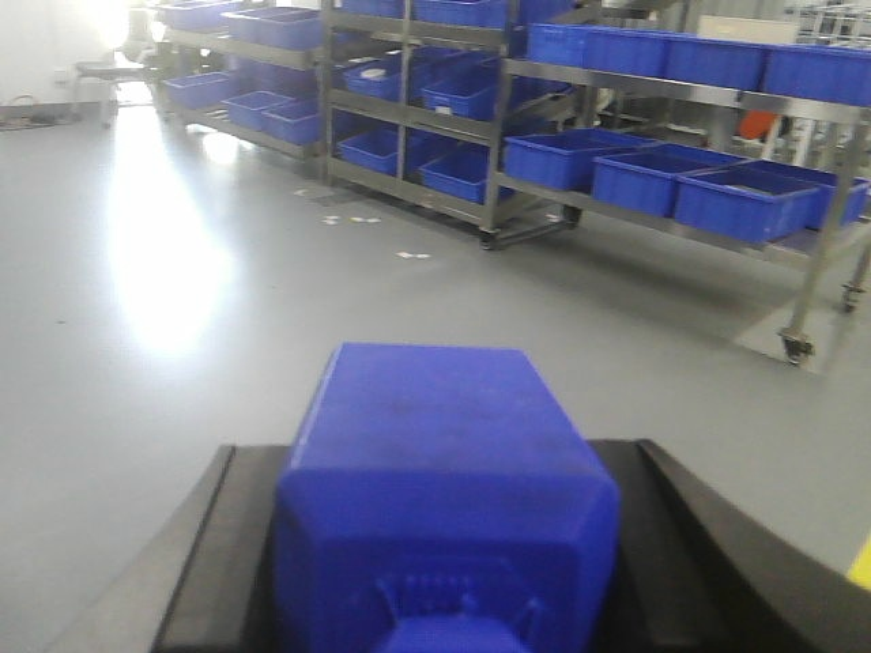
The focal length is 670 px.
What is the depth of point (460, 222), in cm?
348.9
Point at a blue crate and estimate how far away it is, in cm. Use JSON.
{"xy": [739, 203], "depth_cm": 222.4}
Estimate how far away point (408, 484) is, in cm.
8.0
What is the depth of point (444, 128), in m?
3.159
